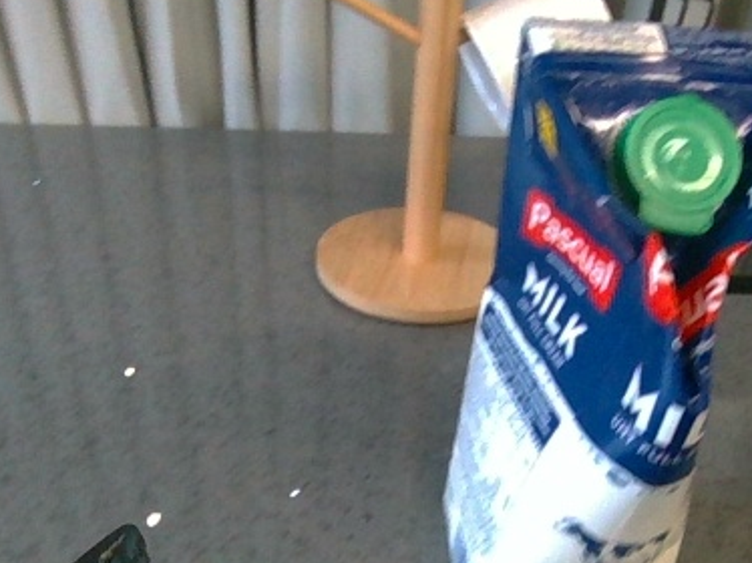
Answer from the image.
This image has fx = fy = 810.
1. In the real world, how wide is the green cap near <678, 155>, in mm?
30 mm
